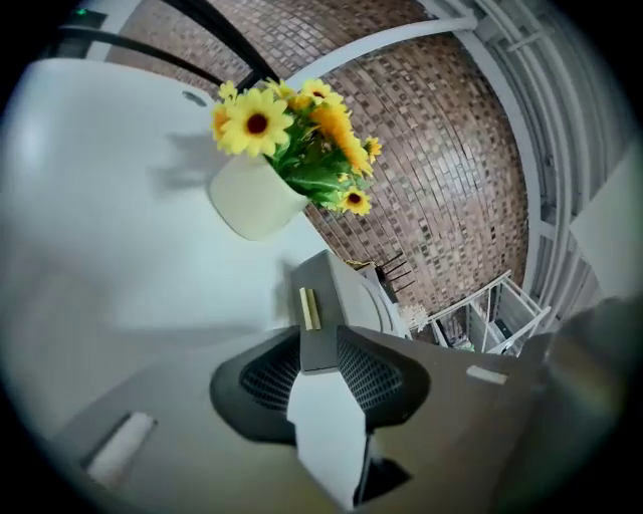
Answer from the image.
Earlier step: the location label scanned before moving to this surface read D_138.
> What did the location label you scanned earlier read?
The location label read D_138.
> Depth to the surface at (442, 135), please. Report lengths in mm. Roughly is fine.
About 646 millimetres
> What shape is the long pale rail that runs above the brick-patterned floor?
The rail is curved like an arc.
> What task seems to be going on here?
I can't tell the exact task, but the gripper is over a pale surface near a pot of flowers, perhaps to handle something there.
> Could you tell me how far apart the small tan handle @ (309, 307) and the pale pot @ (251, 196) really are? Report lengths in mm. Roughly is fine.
About 119 millimetres
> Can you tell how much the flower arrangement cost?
No, I can't tell its price from the photo.
